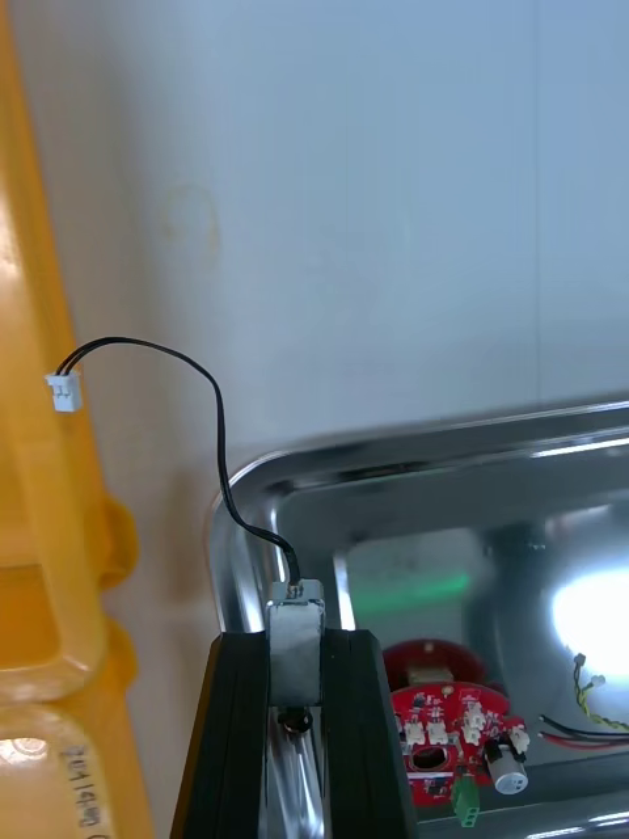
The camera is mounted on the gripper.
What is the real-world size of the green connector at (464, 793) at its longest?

Around 0.9 inches, longest side.

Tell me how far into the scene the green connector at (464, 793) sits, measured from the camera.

Close to 10.2 inches.

